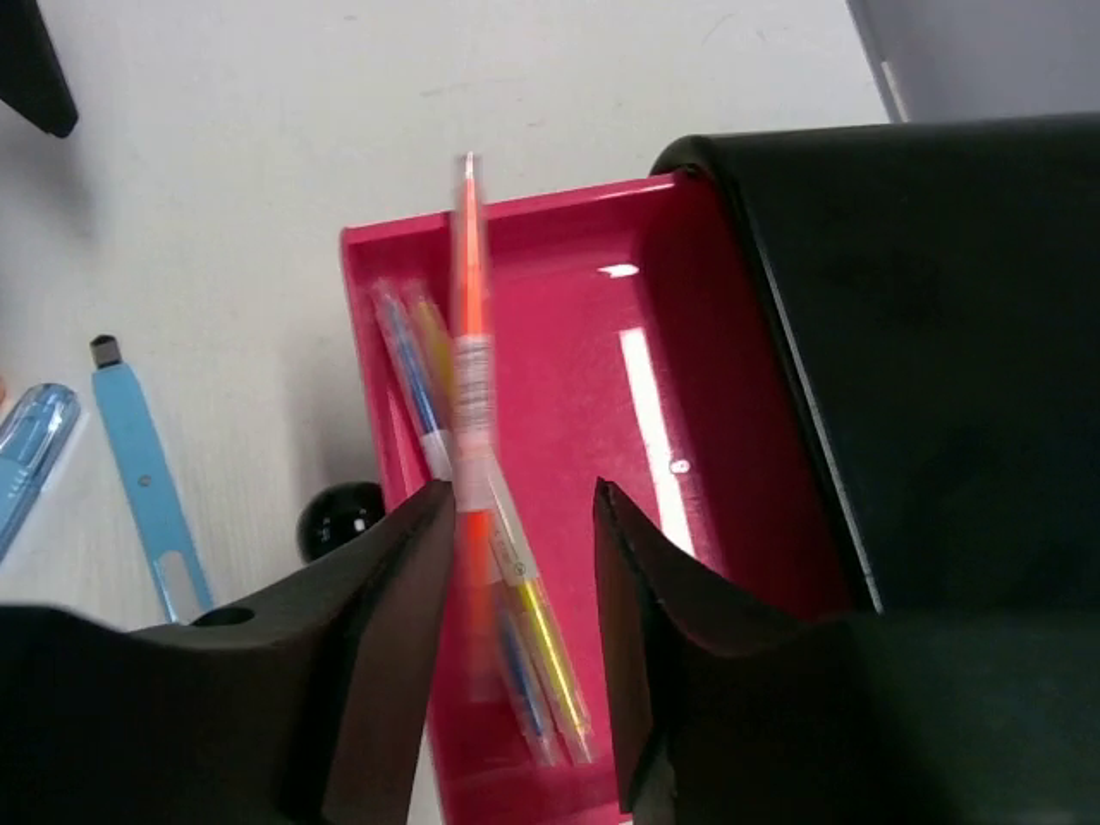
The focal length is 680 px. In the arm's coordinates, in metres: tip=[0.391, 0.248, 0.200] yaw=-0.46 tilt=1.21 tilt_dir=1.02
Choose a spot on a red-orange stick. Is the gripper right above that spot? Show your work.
Red-orange stick: at (468, 344)
Going straight down, the gripper lands at: (493, 524)
Offset right in the image ≈ -0.012 m
Offset up in the image ≈ 0.043 m
Image right, in the arm's axes = (cos(yaw), sin(yaw)) = (cos(-0.46), sin(-0.46)) = (0.896, -0.444)
Image up, in the arm's axes = (-sin(yaw), cos(yaw)) = (0.444, 0.896)
Move = offset right × image right + offset up × image up = -0.012 × (0.896, -0.444) + 0.043 × (0.444, 0.896) = (0.008, 0.044) m
Target = tip + move = (0.391, 0.248) + (0.008, 0.044) = (0.399, 0.292) m
Distance to move = √(0.008² + 0.044²) = 0.045 m
Lined up (within 0.02 m)? 0.045 ≥ 0.02, so no
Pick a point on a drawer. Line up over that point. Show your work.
Drawer: at (686, 396)
Going straight down, the gripper lands at: (493, 524)
Offset right in the image ≈ 0.061 m
Offset up in the image ≈ 0.045 m
Image right, in the arm's axes = (cos(yaw), sin(yaw)) = (cos(-0.46), sin(-0.46)) = (0.896, -0.444)
Image up, in the arm's axes = (-sin(yaw), cos(yaw)) = (0.444, 0.896)
Move = offset right × image right + offset up × image up = 0.061 × (0.896, -0.444) + 0.045 × (0.444, 0.896) = (0.075, 0.013) m
Target = tip + move = (0.391, 0.248) + (0.075, 0.013) = (0.466, 0.261) m
Distance to move = √(0.075² + 0.013²) = 0.076 m
Lined up before the move (within 0.02 m)? 0.076 ≥ 0.02, so no
